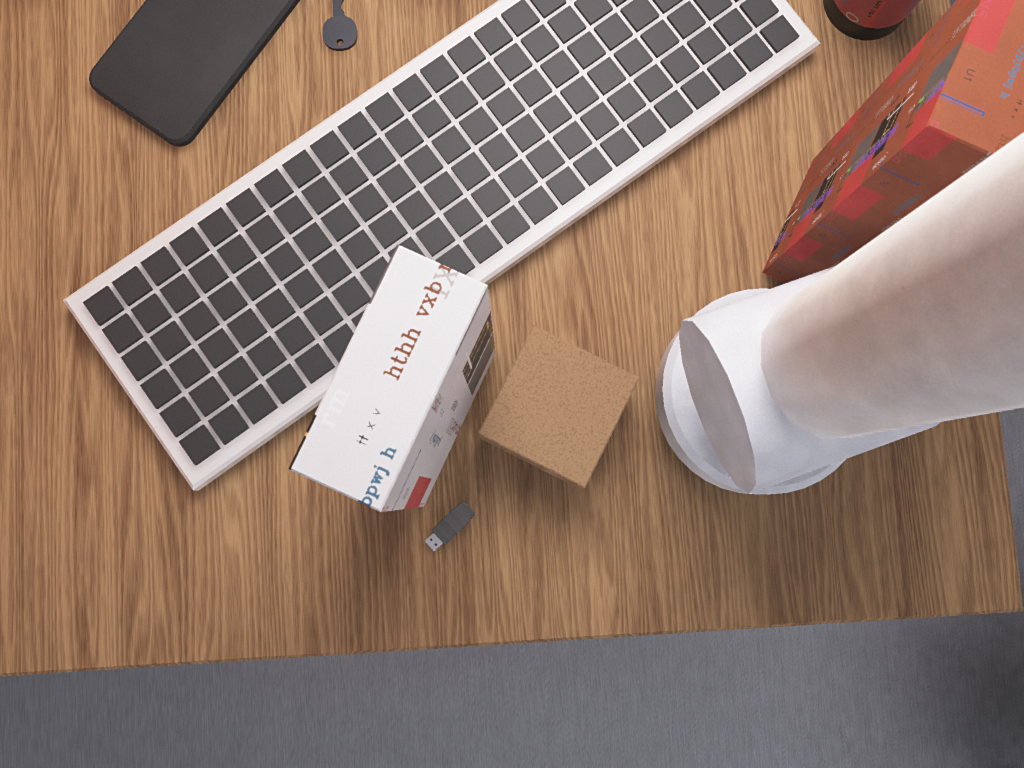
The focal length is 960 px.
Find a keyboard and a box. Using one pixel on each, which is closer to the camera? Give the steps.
Keyboard: pixel (421, 181), depth ~ 53.7 cm
Box: pixel (401, 386), depth ~ 36.2 cm
Comparison: 36.2 < 53.7
Closer: box
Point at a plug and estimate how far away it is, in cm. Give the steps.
Location: (450, 525)
Edge pixels: (429, 546), (469, 507)
Size in pixels = sqrt((469 - 429)**2 + (546 - 507)**2) = 56 px
Physical size ~ 3.1 cm
Distance = focal length * physical size / size in pixels = 960 * 3.1 / 56 = 53.1 cm
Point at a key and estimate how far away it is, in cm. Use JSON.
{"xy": [339, 29], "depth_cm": 56.2}
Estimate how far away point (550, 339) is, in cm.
50.1
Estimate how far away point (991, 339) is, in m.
0.221
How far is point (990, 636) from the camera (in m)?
1.410
